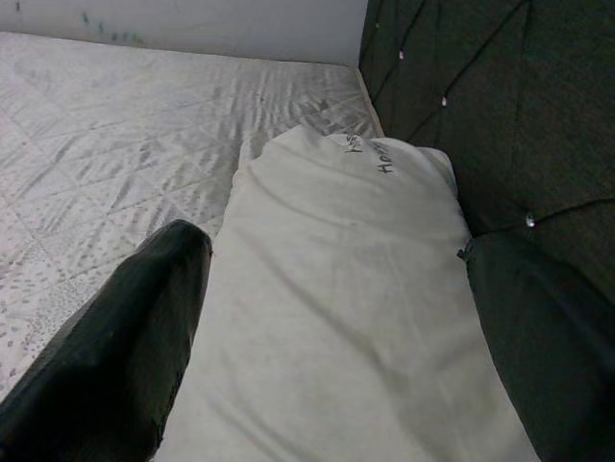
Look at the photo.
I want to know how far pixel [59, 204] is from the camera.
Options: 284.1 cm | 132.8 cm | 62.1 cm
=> 62.1 cm
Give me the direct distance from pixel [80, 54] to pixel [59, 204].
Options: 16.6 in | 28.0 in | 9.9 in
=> 28.0 in
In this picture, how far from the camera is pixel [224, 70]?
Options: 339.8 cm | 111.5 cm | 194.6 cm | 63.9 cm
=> 111.5 cm
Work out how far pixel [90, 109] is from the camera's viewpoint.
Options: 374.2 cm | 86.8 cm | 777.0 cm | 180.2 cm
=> 86.8 cm
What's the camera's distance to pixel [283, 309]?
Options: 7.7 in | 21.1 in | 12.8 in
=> 12.8 in
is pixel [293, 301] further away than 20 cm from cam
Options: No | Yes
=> Yes
